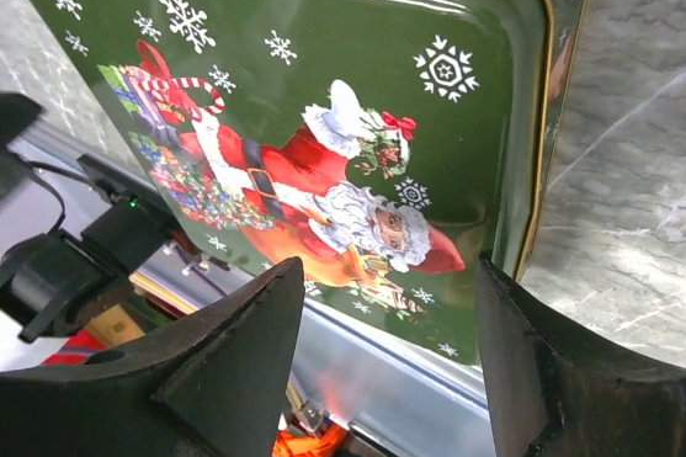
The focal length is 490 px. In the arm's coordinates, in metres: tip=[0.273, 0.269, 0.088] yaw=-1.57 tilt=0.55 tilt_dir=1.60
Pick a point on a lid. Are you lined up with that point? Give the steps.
Lid: pixel (309, 64)
Going straight down, the gripper lands at: (409, 240)
Gap right in the picture ≈ -0.027 m
Gap up in the picture ≈ 0.057 m
Picture right, in the arm's axes = (cos(yaw), sin(yaw)) = (cos(-1.57), sin(-1.57)) = (0.001, -1.000)
Picture up, in the arm's axes = (-sin(yaw), cos(yaw)) = (1.000, 0.001)
Move = gap right × picture right + gap up × picture up = -0.027 × (0.001, -1.000) + 0.057 × (1.000, 0.001) = (0.057, 0.027) m
Target = tip + move = (0.273, 0.269) + (0.057, 0.027) = (0.330, 0.296) m
Distance to move = √(0.057² + 0.027²) = 0.063 m
Lined up (within 0.02 m)? 0.063 ≥ 0.02, so no
